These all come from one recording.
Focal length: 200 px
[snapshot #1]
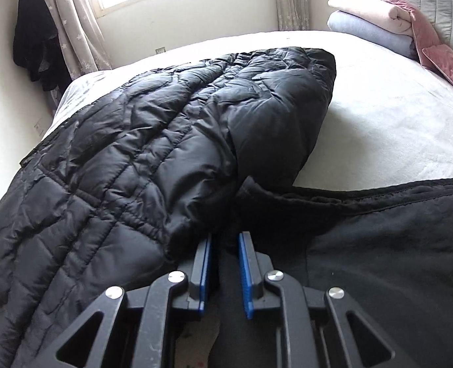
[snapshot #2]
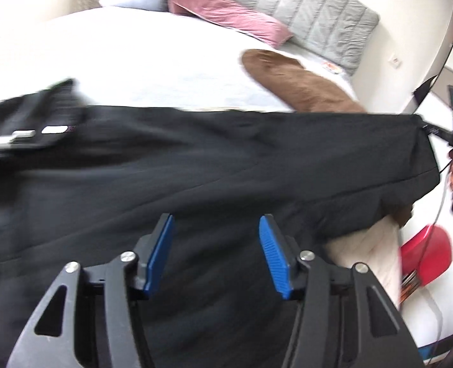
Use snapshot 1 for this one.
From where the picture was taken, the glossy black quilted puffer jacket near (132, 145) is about 13.8 cm away.
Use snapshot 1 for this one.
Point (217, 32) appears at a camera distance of 142.8 cm.
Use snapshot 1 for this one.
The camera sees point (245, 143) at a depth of 11.9 cm.
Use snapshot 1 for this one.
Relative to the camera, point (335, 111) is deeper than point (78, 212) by 9.5 cm.
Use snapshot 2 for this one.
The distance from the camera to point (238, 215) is 18.4 cm.
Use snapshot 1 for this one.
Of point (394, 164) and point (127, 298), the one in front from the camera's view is point (127, 298).
